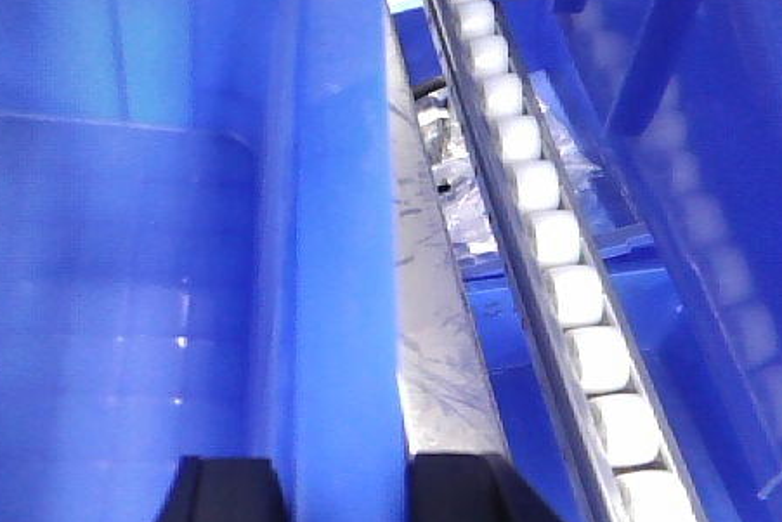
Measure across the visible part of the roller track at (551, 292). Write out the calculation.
Actual size ~ 4.5 cm
Endpoints: (519, 305), (606, 271)
Apparent size = sqrt((606 - 519)**2 + (305 - 271)**2) = 93 px
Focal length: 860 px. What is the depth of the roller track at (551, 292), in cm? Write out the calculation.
Depth = focal length * actual size / apparent size = 860 * 4.5 / 93 = 41.6 cm
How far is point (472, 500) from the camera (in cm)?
10.0
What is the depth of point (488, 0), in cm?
55.7
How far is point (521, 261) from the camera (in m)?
0.436
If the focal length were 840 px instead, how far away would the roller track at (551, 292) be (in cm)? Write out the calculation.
Depth = focal length * actual size / apparent size = 840 * 4.5 / 93 = 40.6 cm
